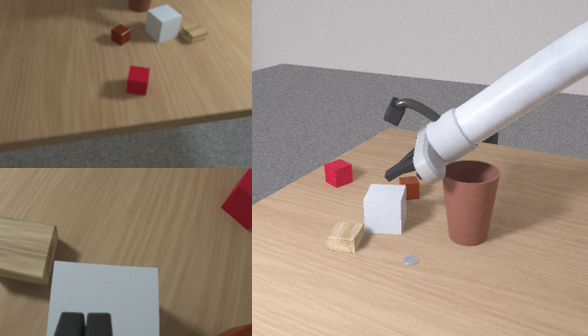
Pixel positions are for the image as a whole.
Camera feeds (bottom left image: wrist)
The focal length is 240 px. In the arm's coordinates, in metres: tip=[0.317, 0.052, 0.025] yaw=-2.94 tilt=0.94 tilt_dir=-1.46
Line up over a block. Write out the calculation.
Block: at (23, 251)
Spot straight below the gripper: (85, 329)
Offset right in the image ≈ -0.045 m
Offset up in the image ≈ 0.053 m
Image right, in the arm's axes = (cos(yaw), sin(yaw)) = (cos(-2.94), sin(-2.94)) = (-0.980, -0.200)
Image up, in the arm's axes = (-sin(yaw), cos(yaw)) = (0.200, -0.980)
Move = offset right · image right + offset up · image up = -0.045 · (-0.980, -0.200) + 0.053 · (0.200, -0.980) = (0.055, -0.043) m
Target = tip + move = (0.317, 0.052) + (0.055, -0.043) = (0.372, 0.009) m
Length of the move = √(0.055² + (-0.043)²) = 0.070 m
Lined up already (within 0.02 m)? 0.070 ≥ 0.02, so no
